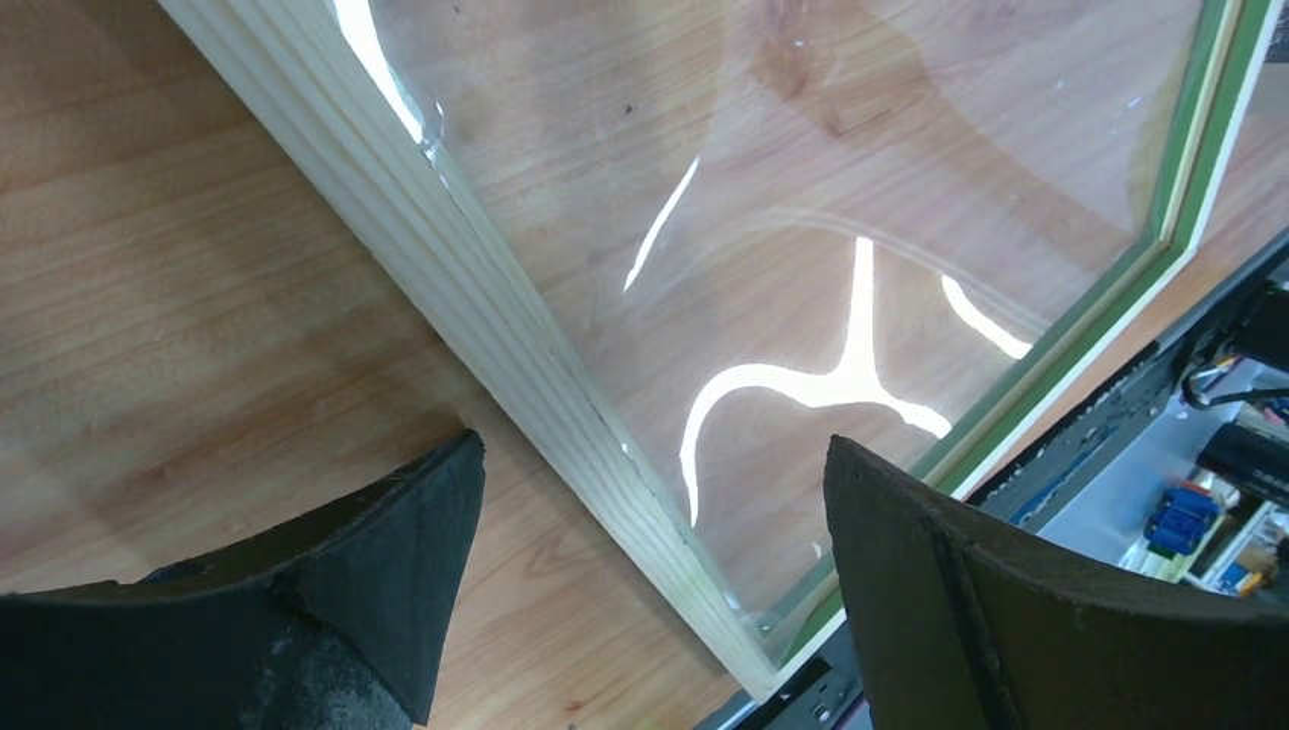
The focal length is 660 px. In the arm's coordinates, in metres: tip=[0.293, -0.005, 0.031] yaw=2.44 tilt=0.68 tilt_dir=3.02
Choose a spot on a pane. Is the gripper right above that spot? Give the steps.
Pane: at (812, 193)
Spot straight below the gripper: (599, 401)
Gap right in the picture: about 0.071 m
Gap up in the picture: about 0.042 m
Picture right, in the arm's axes = (cos(yaw), sin(yaw)) = (cos(2.44), sin(2.44)) = (-0.764, 0.645)
Picture up, in the arm's axes = (-sin(yaw), cos(yaw)) = (-0.645, -0.764)
Move = gap right * picture right + gap up * picture up = 0.071 * (-0.764, 0.645) + 0.042 * (-0.645, -0.764) = (-0.081, 0.014) m
Target = tip + move = (0.293, -0.005) + (-0.081, 0.014) = (0.212, 0.009) m
Distance to move = sqrt((-0.081)^2 + 0.014^2) = 0.082 m
Lined up (within 0.02 m)? 0.082 >= 0.02, so no
